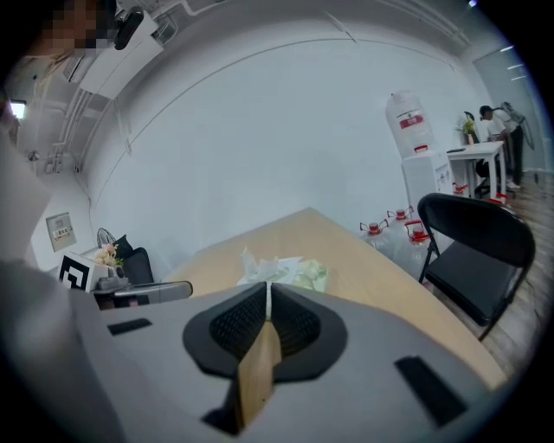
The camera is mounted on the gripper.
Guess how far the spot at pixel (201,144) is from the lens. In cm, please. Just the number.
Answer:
83.8
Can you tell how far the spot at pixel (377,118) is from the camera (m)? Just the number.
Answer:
0.676
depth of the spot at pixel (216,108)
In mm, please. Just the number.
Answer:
765
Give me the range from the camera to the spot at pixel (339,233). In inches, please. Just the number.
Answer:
15.3
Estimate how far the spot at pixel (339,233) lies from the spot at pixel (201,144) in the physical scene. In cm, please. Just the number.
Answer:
107.2
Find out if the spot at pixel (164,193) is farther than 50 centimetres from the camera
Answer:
Yes.
